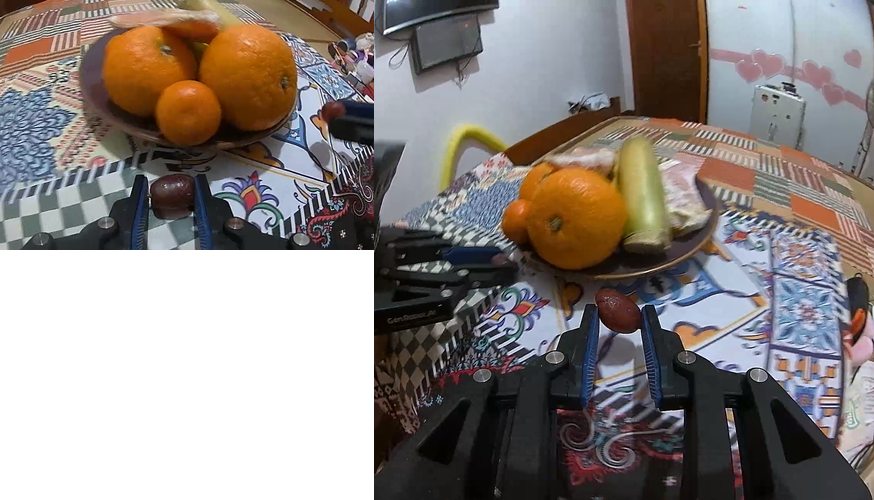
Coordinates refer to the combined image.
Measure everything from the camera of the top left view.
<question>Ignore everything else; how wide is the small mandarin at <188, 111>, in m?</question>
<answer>about 0.034 m</answer>
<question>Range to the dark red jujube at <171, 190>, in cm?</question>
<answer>about 11.3 cm</answer>
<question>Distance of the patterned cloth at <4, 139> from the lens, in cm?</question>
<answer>about 14.7 cm</answer>
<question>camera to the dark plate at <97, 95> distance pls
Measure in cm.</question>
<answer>about 15.3 cm</answer>
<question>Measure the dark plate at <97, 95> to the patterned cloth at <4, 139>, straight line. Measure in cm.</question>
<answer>about 9.5 cm</answer>
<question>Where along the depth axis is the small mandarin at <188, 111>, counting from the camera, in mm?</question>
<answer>about 105 mm</answer>
